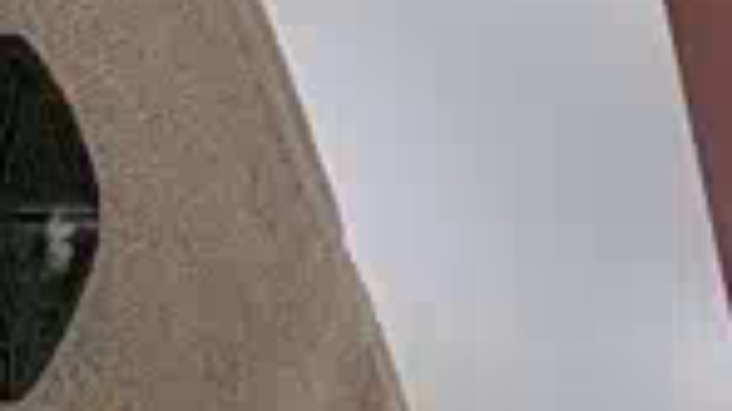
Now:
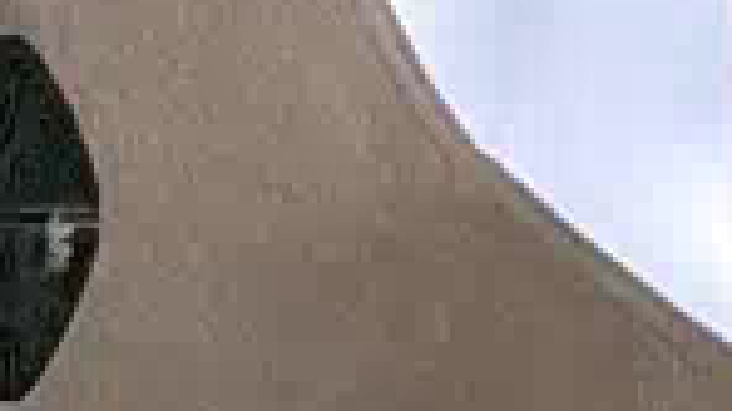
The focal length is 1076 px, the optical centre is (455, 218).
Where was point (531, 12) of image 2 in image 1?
[476, 70]
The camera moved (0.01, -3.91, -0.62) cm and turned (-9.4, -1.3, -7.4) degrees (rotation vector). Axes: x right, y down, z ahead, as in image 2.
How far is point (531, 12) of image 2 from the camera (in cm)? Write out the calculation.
In image 1: (476, 70)
Lens distortion: small
Corrected for the turn = (476, 70) rotated by (9.4, 1.3, 7.4) degrees = (533, -110)
Parallax in y = -110 - 12 = -122 px
Pixels from centre = -110 - 218 = -328 px
Depth = (focal length * move down - pixels from centre * move ahead) / parallax = (1076 * (-3.91) - (-328) * (-0.62)) / (-122) = (-4207.16 - 203.36) / (-122) = -4410.52 / (-122) = 36.2 cm
